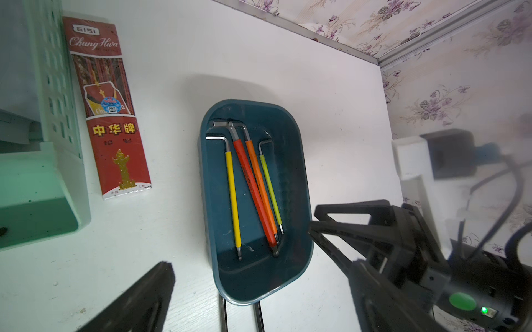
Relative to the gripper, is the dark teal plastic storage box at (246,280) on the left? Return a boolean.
true
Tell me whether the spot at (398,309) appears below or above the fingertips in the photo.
The spot at (398,309) appears below the fingertips in the photo.
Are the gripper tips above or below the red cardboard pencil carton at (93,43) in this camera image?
The gripper tips appear below the red cardboard pencil carton at (93,43) in the camera image.
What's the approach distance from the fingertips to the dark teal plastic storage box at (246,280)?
10.5 centimeters.
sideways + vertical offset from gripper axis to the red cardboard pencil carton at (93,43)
Go 19.5 centimeters left and 10.7 centimeters up.
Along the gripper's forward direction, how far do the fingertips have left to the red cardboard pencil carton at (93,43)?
Approximately 18.9 centimeters.
